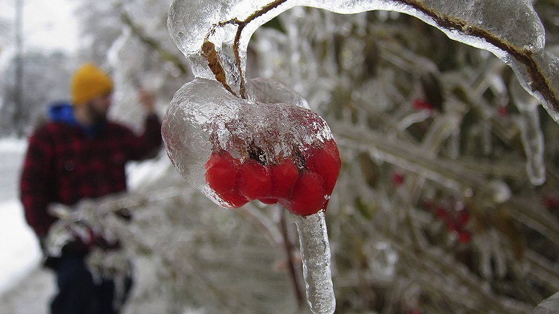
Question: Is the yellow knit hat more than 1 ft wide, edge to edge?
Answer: No.

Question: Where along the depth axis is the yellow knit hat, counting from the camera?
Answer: The picture puts the yellow knit hat at a depth of 8.7 ft.

